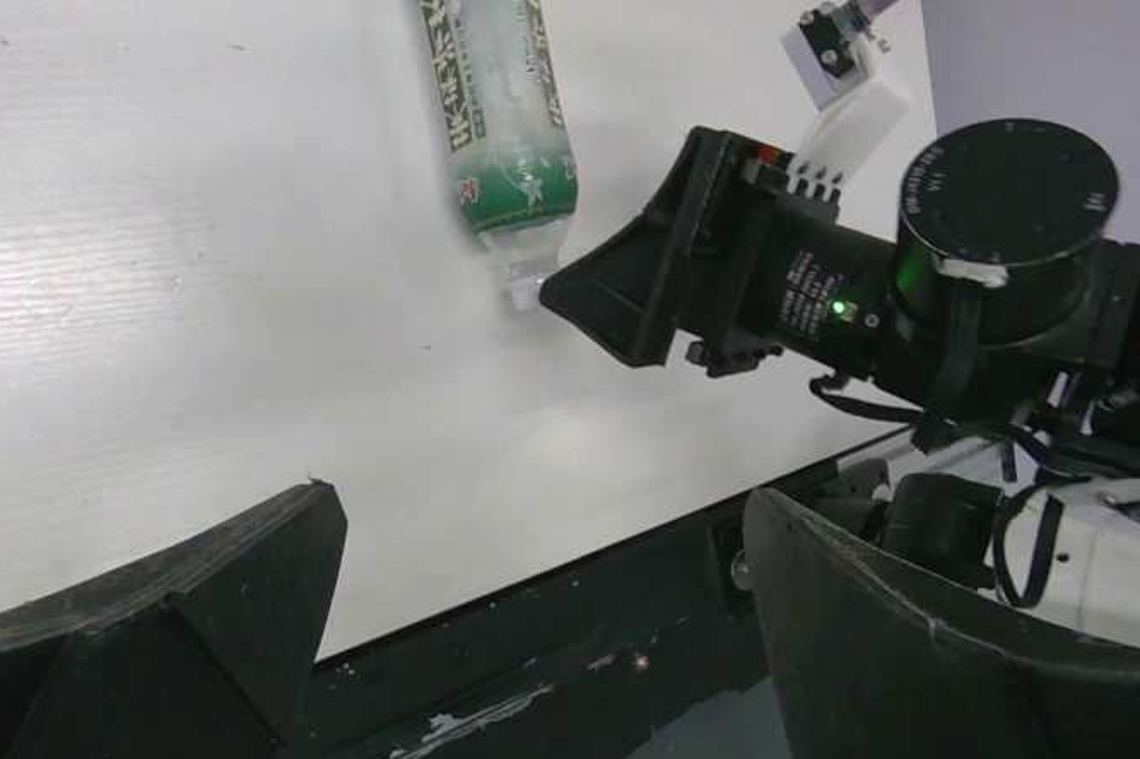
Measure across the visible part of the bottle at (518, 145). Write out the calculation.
Physical size ≈ 6.3 cm
Edge pixels: (452, 158), (568, 137)
Apparent size = √((568 − 452)² + (158 − 137)²) = 118 px
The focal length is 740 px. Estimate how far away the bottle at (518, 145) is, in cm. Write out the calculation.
Depth = focal length × physical size ÷ apparent size = 740 × 6.3 ÷ 118 = 39.5 cm
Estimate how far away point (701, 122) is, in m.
0.515
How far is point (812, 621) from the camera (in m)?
0.106
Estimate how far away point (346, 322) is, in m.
0.382
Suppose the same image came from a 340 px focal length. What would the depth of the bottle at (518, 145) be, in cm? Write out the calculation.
Depth = focal length × physical size ÷ apparent size = 340 × 6.3 ÷ 118 = 18.2 cm
